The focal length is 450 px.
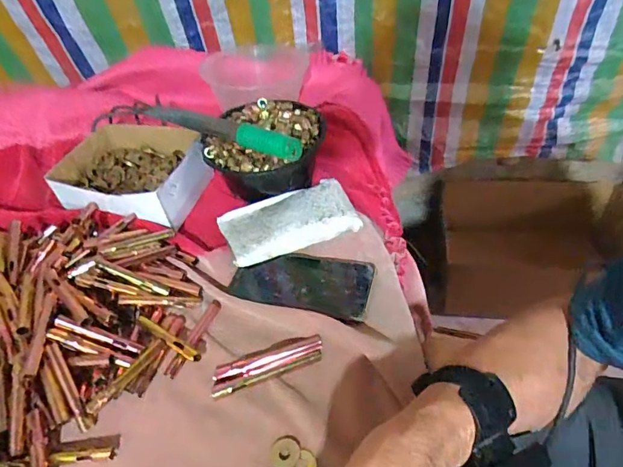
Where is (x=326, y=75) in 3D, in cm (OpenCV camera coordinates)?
(2.6, -26.7, 75.4)

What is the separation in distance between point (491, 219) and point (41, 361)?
1.06 meters

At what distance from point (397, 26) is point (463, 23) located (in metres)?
0.12

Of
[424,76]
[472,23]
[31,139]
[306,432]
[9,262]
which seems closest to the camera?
[306,432]

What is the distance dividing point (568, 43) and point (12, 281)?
915mm

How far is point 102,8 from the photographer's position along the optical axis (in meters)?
0.72

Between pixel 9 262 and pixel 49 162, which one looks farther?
pixel 49 162

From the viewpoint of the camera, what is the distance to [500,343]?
34.2cm

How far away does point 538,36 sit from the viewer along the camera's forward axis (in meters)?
0.77

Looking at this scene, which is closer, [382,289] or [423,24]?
[382,289]

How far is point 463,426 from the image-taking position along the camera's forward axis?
289mm

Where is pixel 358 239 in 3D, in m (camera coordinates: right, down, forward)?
(0.056, 0.007, 0.527)

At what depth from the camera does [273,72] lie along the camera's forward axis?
2.418 ft

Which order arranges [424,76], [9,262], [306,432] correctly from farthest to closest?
1. [424,76]
2. [9,262]
3. [306,432]

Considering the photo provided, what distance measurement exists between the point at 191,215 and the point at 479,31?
59.4 cm

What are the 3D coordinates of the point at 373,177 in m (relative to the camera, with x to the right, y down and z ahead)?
(0.086, -0.078, 0.623)

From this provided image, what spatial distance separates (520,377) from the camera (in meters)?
0.32

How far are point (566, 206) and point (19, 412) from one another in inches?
47.23

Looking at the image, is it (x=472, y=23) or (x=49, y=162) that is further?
(x=472, y=23)

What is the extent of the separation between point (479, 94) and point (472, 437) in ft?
2.46

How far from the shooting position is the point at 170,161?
62.4 cm

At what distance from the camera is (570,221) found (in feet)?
3.78

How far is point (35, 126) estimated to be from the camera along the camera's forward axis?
702 millimetres
